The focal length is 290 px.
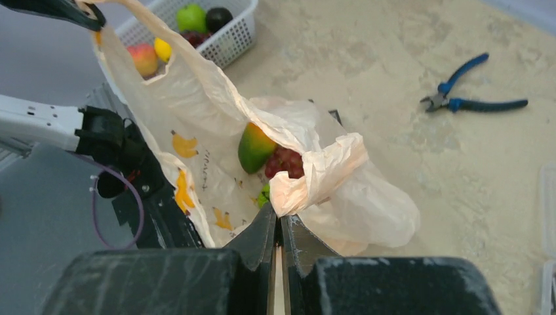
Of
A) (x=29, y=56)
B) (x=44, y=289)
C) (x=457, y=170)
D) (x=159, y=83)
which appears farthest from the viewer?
(x=29, y=56)

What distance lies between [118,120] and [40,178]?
329 millimetres

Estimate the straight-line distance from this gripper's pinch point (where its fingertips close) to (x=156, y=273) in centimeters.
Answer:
11.7

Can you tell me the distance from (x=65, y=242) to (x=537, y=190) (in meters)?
0.838

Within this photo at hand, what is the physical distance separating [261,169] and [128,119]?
0.397m

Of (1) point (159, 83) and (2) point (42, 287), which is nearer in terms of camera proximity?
(1) point (159, 83)

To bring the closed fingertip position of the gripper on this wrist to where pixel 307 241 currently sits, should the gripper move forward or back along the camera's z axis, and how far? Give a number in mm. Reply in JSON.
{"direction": "back", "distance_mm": 58}

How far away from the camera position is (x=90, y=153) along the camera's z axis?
501 millimetres

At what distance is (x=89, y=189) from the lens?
2.024 ft

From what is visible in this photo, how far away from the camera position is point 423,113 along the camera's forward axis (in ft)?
1.609

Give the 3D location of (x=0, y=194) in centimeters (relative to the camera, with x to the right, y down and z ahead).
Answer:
(-69.0, 8.1, 68.8)

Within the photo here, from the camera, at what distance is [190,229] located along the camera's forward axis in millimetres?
519

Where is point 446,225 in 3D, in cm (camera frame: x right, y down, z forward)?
(23.9, 9.3, 41.3)

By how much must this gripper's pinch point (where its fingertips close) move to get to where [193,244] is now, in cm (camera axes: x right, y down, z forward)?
(-15.8, 12.1, 35.6)

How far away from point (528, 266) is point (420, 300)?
473 millimetres

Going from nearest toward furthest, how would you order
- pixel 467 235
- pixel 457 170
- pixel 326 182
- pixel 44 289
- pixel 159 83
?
pixel 326 182, pixel 159 83, pixel 467 235, pixel 457 170, pixel 44 289

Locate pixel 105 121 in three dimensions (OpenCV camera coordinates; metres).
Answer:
(-0.318, -0.071, 0.506)

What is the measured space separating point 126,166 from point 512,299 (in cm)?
66.9

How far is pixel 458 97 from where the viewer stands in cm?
48.6

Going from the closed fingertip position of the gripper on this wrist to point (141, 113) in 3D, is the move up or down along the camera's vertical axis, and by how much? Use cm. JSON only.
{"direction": "up", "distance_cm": 7.5}

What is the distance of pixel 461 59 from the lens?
0.513m

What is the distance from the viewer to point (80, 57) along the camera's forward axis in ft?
2.239

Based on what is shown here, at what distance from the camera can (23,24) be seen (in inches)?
22.97

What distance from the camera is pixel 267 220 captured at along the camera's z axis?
11.1 cm

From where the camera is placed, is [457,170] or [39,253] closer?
[457,170]

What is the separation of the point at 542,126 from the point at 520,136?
0.036 meters

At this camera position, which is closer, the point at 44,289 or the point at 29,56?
the point at 44,289
